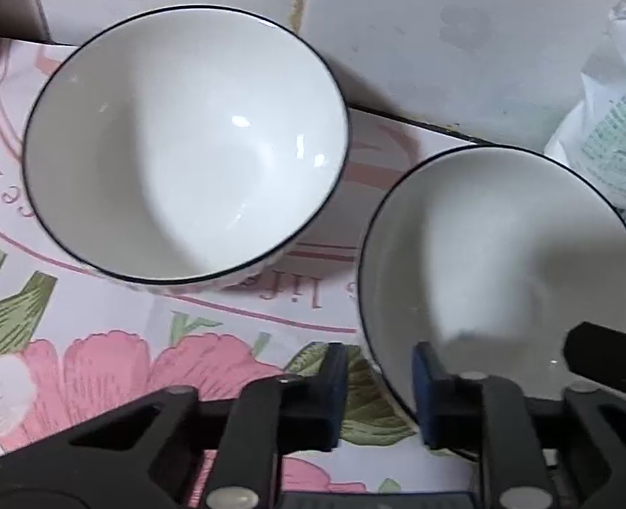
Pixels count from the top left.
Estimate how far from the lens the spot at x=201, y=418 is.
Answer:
About 0.094 m.
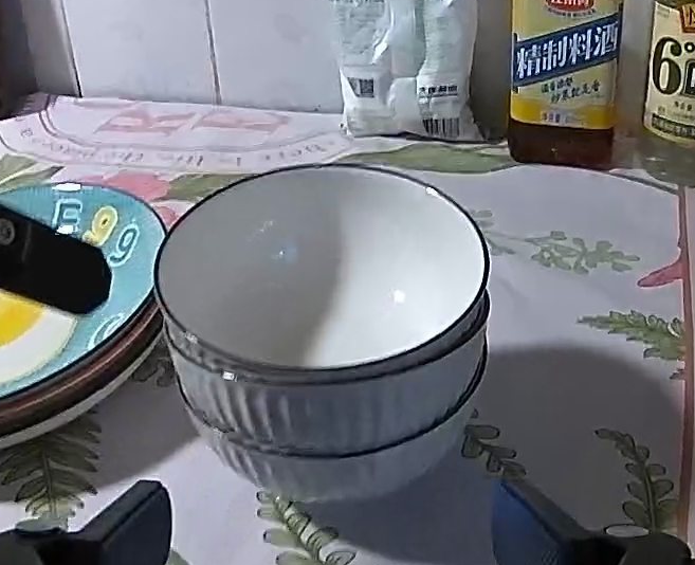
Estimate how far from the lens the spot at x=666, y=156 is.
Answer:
About 0.500 m.
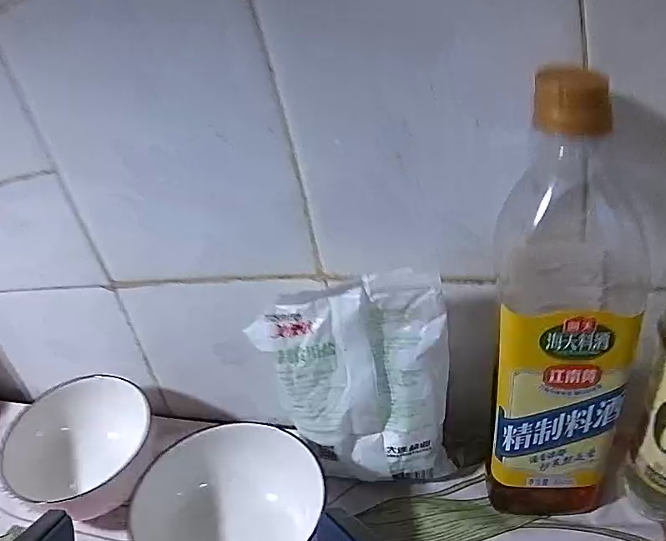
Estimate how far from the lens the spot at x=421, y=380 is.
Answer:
About 0.349 m.
